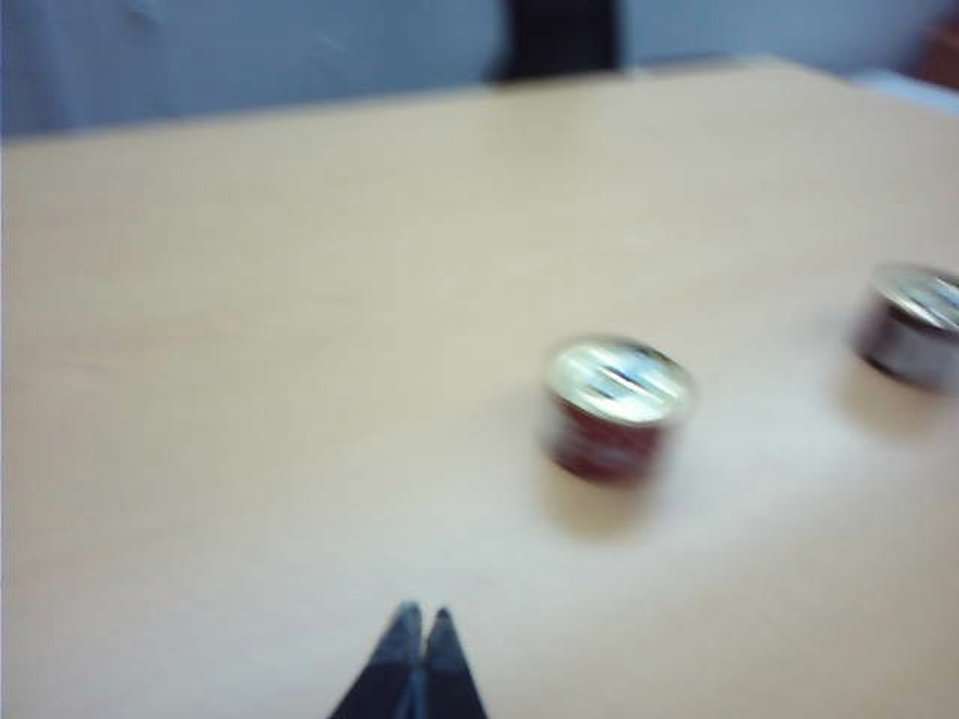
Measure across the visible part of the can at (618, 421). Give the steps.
True span ≈ 5.9 cm
Opposite edges: (617, 479), (620, 339)
Apparent span = √((620 − 617)² + (479 − 339)²) = 140 px
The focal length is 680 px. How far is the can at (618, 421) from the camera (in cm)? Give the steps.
Distance = focal length × true span ÷ apparent span = 680 × 5.9 ÷ 140 = 28.7 cm
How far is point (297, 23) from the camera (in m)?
1.730
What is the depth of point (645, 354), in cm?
29.0
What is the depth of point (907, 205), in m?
0.516
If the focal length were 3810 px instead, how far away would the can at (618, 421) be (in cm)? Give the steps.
Distance = focal length × true span ÷ apparent span = 3810 × 5.9 ÷ 140 = 160.6 cm
